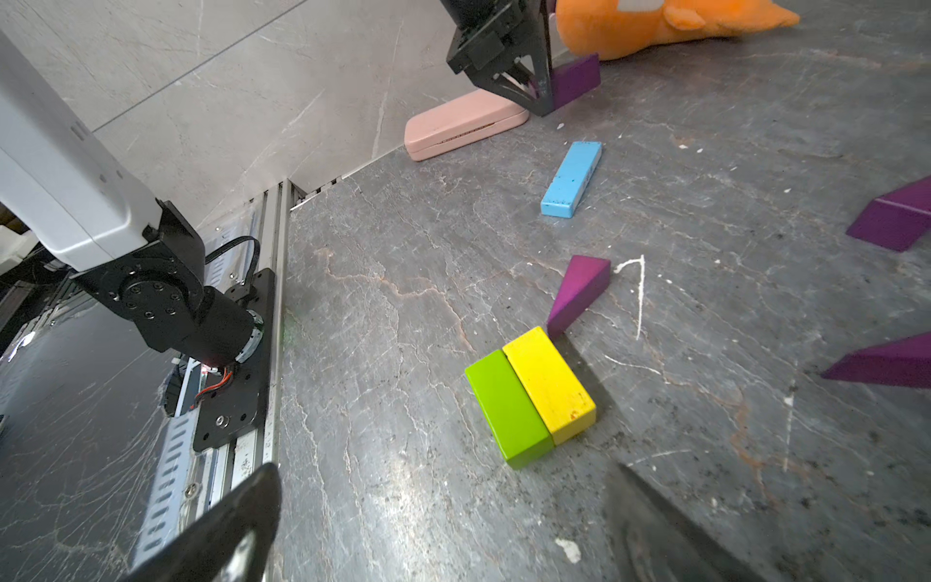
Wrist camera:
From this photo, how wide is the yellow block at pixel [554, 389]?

2.9 cm

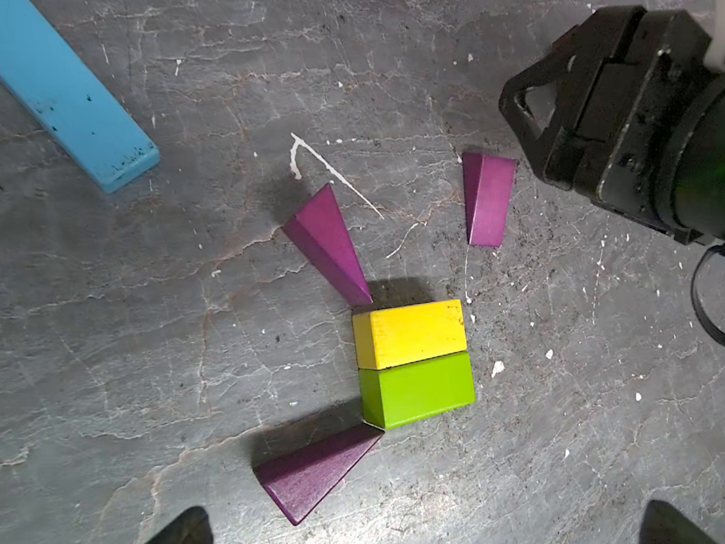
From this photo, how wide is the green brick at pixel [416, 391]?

2.9 cm

